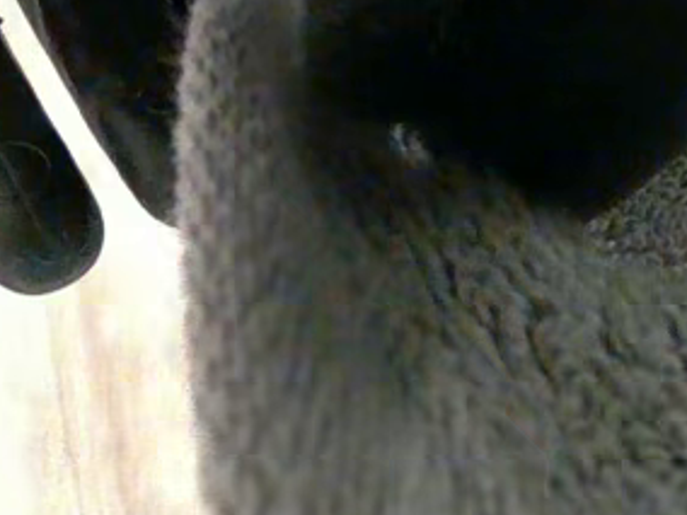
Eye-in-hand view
Prompt: Say whether the spot at 20,392 is located less than 200 centimetres from the camera that shot this.
Response: yes

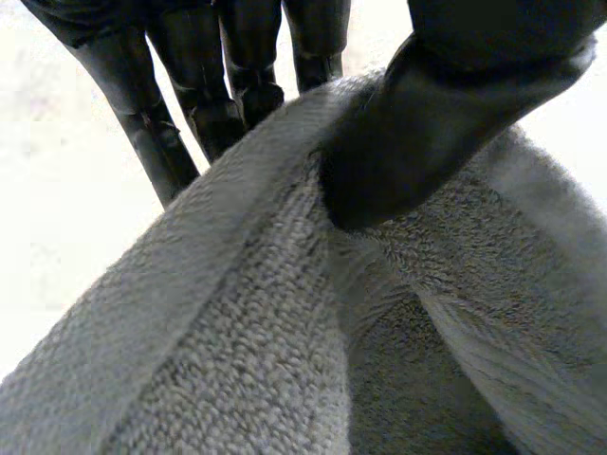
Prompt: Say whether the spot at 102,166 is located less than 22 centimetres from the camera that shot this.
Response: no

